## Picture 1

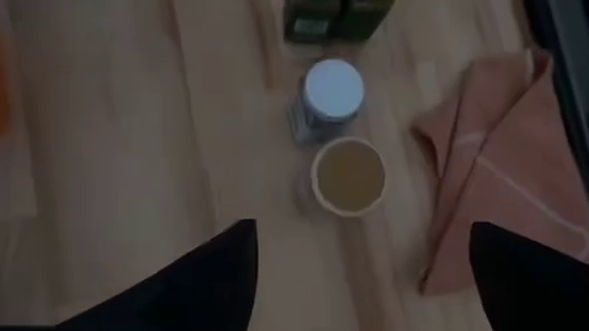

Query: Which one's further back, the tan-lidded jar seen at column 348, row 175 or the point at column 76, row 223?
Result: the point at column 76, row 223
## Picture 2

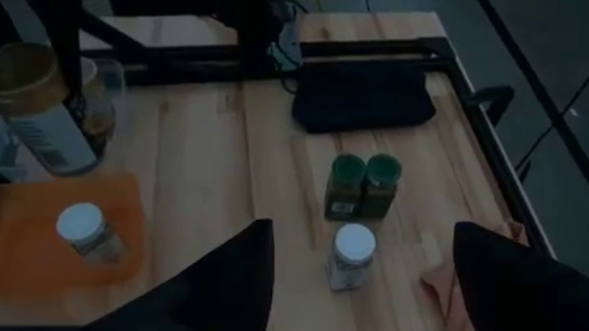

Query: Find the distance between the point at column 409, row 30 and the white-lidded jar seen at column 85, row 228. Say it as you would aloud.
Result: seventy-one centimetres
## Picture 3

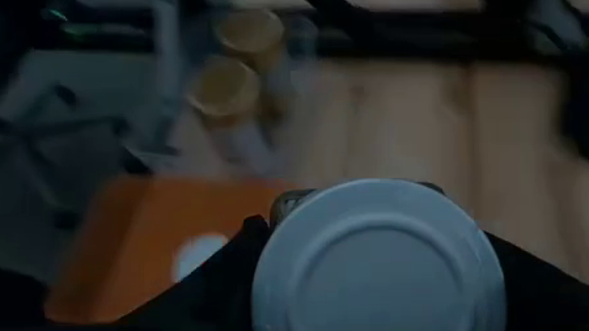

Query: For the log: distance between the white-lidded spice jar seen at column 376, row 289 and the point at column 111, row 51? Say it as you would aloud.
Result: sixty-two centimetres
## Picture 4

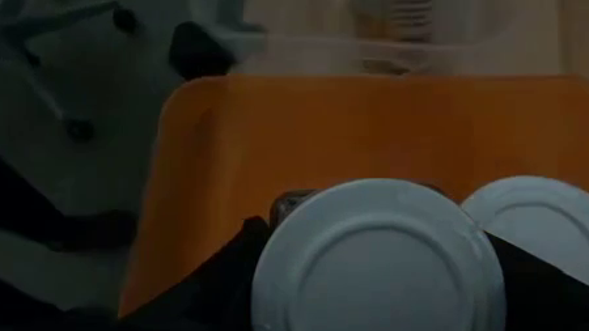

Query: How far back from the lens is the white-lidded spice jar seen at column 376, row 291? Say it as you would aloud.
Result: seven centimetres
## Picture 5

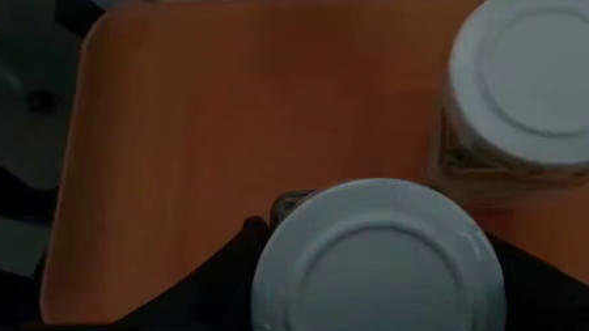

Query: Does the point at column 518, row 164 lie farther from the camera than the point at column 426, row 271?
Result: yes
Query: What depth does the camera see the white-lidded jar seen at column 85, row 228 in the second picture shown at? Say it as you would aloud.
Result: forty-seven centimetres
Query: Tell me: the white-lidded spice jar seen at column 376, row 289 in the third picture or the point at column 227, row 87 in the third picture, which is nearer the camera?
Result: the white-lidded spice jar seen at column 376, row 289 in the third picture
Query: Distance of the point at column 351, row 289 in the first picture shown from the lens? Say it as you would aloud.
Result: forty centimetres
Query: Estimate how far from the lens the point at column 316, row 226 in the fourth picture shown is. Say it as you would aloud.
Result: eight centimetres
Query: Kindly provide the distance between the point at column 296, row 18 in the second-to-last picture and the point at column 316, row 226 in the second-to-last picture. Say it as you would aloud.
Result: twenty-one centimetres
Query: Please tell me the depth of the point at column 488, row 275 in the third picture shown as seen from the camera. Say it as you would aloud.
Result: seven centimetres
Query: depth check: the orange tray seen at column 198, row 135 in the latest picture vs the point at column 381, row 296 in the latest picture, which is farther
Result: the orange tray seen at column 198, row 135 in the latest picture
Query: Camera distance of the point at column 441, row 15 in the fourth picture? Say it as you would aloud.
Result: twenty-four centimetres
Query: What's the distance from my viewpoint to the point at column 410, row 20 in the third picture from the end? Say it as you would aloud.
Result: fifty-one centimetres
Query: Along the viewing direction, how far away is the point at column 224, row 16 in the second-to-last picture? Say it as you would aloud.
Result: twenty-six centimetres
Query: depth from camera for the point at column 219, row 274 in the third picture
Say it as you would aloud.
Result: eight centimetres
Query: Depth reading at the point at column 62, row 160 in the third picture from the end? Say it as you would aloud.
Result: one hundred sixty-two centimetres
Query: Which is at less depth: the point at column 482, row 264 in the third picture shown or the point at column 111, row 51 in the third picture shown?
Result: the point at column 482, row 264 in the third picture shown
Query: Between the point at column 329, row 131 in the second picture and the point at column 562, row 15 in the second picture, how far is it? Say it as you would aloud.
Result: two hundred fifty-six centimetres
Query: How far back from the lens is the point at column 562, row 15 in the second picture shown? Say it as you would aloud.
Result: two hundred fifty centimetres
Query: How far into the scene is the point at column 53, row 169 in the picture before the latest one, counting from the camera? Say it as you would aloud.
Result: one hundred twenty-seven centimetres
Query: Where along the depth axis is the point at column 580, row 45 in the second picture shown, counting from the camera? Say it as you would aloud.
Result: two hundred thirty-two centimetres
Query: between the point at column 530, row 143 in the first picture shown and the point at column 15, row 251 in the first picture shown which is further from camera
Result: the point at column 530, row 143 in the first picture shown
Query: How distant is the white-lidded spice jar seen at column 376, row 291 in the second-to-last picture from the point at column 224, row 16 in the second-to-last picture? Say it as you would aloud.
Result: twenty-three centimetres
